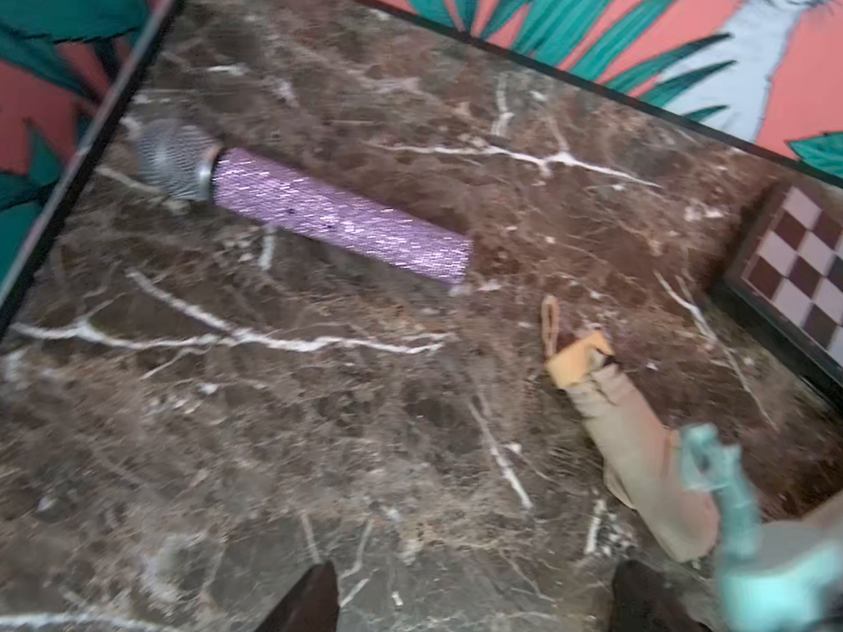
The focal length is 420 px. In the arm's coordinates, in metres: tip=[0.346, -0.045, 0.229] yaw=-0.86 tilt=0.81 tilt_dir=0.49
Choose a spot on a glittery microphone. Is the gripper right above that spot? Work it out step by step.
Glittery microphone: pixel (333, 218)
Where the gripper would land: (402, 518)
Error right in the image ≈ -0.059 m
Error up in the image ≈ 0.192 m
Image right, in the arm's axes = (cos(yaw), sin(yaw)) = (cos(-0.86), sin(-0.86)) = (0.652, -0.758)
Image up, in the arm's axes = (-sin(yaw), cos(yaw)) = (0.758, 0.652)
Move = error right · image right + error up · image up = -0.059 · (0.652, -0.758) + 0.192 · (0.758, 0.652) = (0.107, 0.170) m
New position = tip + move = (0.346, -0.045) + (0.107, 0.170) = (0.453, 0.125) m
Distance to move = √(0.107² + 0.170²) = 0.201 m
Lined up (within 0.02 m)? 0.201 ≥ 0.02, so no
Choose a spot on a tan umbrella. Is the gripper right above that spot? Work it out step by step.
Tan umbrella: pixel (629, 459)
Where the gripper would land: (402, 518)
Error right in the image ≈ 0.156 m
Error up in the image ≈ 0.036 m
Image right, in the arm's axes = (cos(yaw), sin(yaw)) = (cos(-0.86), sin(-0.86)) = (0.652, -0.758)
Image up, in the arm's axes = (-sin(yaw), cos(yaw)) = (0.758, 0.652)
Move = error right · image right + error up · image up = 0.156 · (0.652, -0.758) + 0.036 · (0.758, 0.652) = (0.129, -0.095) m
New position = tip + move = (0.346, -0.045) + (0.129, -0.095) = (0.475, -0.140) m
Distance to move = √(0.129² + (-0.095)²) = 0.160 m
Lined up (within 0.02 m)? 0.160 ≥ 0.02, so no
